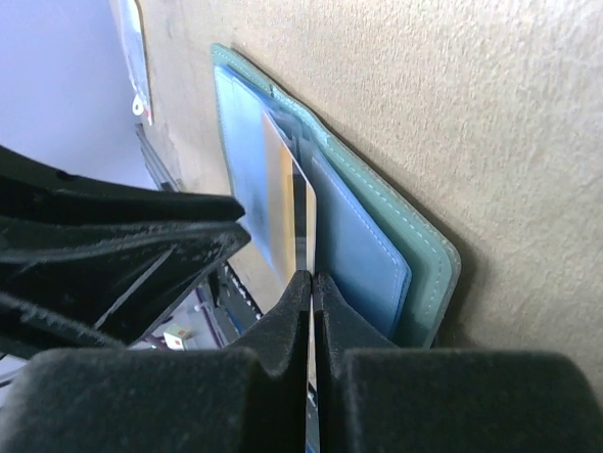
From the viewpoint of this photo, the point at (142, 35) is 382 mm away.
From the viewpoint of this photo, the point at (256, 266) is 272 mm away.
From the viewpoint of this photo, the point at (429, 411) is 31 mm away.
